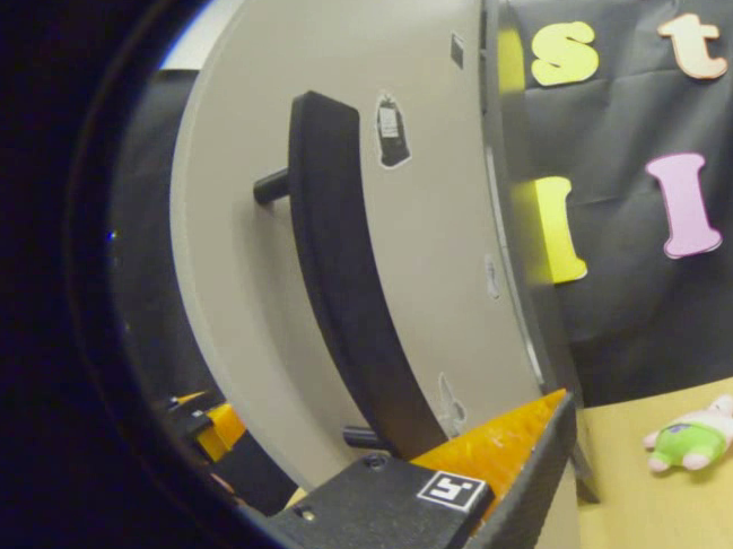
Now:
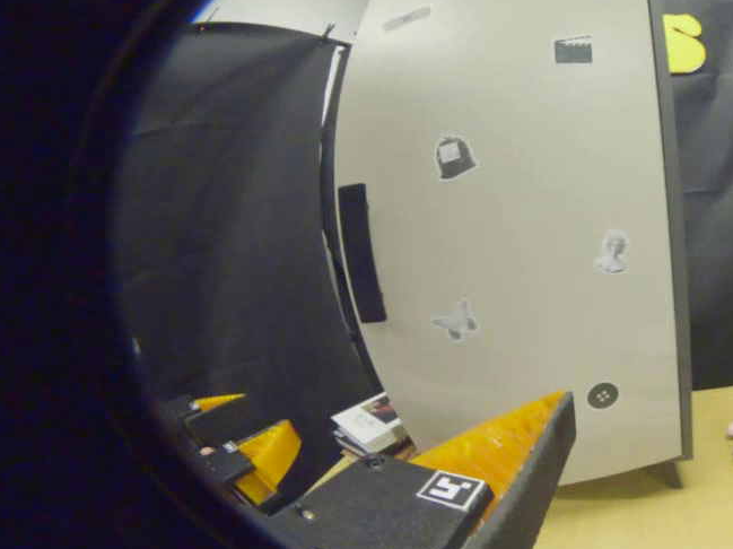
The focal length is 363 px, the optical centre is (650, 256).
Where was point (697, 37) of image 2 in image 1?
[590, 44]
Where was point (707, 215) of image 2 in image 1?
[607, 225]
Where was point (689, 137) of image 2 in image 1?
[584, 146]
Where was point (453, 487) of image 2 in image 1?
on the gripper
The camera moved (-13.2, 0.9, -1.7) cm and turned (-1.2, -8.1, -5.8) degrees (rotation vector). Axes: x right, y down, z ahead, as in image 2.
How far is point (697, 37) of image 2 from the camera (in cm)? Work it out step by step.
In image 1: (590, 44)
Lens distortion: too large to triangulate
Estimated depth ≈ 101.8 cm
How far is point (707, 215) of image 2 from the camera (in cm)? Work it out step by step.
In image 1: (607, 225)
Lens distortion: small
Without the rotation = (607, 225) rotated by (1.2, 8.1, 5.8) degrees = (662, 216)
Parallax in x = 662 − 707 = -45 px
Pixels from centre = 662 − 650 = 12 px
Depth = (focal length × move right − pixels from centre × move ahead) / parallax = (363 × (-13.2) − 12 × (-1.7)) / (-45) = (-4791.6 − (-20.4)) / (-45) = -4771.2 / (-45) = 106.0 cm
